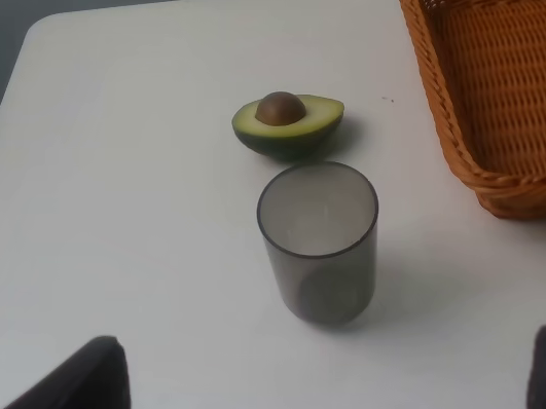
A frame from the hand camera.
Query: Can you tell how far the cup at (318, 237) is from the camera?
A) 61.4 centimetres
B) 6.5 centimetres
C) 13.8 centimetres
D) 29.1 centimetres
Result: D) 29.1 centimetres
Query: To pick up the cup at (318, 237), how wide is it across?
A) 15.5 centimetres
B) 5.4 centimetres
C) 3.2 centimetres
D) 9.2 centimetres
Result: B) 5.4 centimetres
